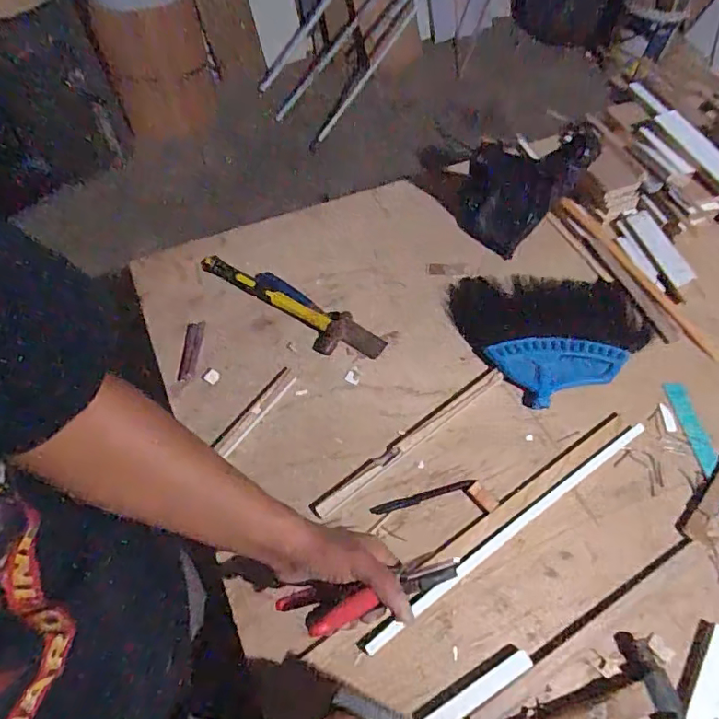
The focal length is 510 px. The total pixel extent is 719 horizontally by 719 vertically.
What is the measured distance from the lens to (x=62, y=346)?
433mm

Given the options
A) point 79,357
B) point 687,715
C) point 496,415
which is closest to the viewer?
point 79,357

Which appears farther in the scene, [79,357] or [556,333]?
[556,333]

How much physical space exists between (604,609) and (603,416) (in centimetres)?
26.5

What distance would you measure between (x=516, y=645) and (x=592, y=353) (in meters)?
0.439

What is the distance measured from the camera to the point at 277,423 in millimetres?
780

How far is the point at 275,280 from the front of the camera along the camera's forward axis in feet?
2.884

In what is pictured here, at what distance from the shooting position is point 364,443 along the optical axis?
2.530ft

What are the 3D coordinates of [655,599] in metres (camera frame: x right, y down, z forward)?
(0.378, 0.306, 0.637)

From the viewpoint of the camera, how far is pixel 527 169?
2.849 ft

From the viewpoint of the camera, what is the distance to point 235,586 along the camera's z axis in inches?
26.27

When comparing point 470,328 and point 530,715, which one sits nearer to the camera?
point 530,715

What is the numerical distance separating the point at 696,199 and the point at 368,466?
77.2 cm

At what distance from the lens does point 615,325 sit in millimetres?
823

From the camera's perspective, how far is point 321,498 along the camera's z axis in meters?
0.723

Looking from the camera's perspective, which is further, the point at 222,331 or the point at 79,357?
the point at 222,331

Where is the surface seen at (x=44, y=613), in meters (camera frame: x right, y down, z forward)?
(-0.180, 0.146, 0.322)

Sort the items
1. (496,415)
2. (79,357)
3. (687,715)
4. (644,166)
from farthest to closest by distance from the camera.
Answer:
(644,166), (496,415), (687,715), (79,357)

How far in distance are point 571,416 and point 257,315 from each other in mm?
523

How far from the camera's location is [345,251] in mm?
916

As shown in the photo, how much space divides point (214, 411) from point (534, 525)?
488mm

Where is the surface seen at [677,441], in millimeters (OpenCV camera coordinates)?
(478, 123, 735)

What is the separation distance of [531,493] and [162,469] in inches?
19.20
